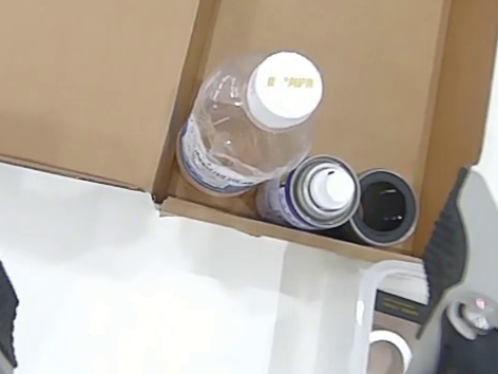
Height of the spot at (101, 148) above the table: 64 millimeters
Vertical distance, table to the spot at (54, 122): 56 millimeters
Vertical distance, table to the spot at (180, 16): 65 millimeters
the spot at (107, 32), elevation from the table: 57 millimeters
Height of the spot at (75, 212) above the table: 0 millimeters
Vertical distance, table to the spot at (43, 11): 46 millimeters
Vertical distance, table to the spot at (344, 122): 0 millimeters
